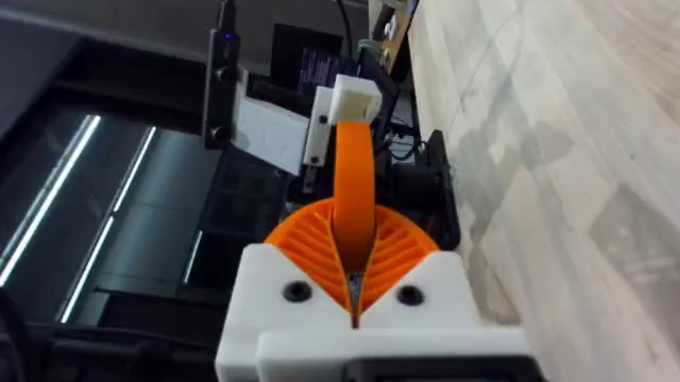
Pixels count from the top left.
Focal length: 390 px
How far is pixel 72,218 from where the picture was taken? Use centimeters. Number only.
269.9
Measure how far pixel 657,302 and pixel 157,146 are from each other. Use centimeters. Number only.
364.6
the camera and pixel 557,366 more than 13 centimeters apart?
yes
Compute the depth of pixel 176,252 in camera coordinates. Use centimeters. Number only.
291.0
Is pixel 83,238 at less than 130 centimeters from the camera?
no
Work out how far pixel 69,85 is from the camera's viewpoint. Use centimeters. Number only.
300.3
